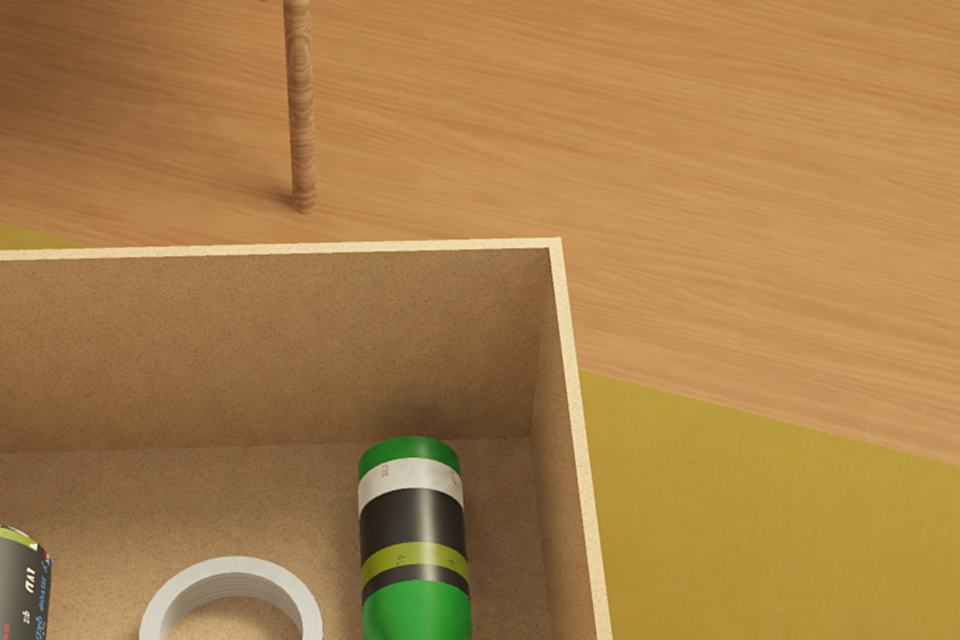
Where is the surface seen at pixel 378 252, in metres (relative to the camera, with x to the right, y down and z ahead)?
(-0.053, -0.035, 0.989)

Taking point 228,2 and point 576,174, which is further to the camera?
point 228,2

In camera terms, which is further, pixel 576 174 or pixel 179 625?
pixel 576 174

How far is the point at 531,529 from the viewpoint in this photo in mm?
1081

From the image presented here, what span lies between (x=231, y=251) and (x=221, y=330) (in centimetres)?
6.2

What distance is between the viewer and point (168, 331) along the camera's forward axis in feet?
3.367

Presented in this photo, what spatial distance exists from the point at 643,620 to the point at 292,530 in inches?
8.00

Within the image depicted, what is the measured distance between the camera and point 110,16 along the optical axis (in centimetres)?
242.7

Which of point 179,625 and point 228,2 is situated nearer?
point 179,625

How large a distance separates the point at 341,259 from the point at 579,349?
1.129m

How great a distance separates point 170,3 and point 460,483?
153.0 centimetres

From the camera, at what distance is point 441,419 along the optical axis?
43.44 inches

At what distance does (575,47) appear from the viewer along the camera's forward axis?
95.44 inches

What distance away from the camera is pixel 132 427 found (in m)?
1.089

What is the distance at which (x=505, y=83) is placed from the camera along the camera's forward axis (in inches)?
93.54

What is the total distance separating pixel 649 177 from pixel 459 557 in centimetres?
131.9

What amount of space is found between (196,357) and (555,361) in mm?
205

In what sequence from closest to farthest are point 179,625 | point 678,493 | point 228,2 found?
point 179,625, point 678,493, point 228,2

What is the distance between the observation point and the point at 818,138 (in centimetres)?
233.5

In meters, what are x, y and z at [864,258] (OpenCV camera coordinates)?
(0.447, -0.071, 2.209)

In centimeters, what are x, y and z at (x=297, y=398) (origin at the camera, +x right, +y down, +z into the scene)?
(-10.4, 4.5, 107.9)

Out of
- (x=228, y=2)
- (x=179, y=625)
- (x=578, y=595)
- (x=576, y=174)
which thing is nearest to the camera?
(x=578, y=595)

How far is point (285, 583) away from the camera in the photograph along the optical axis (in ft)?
3.357
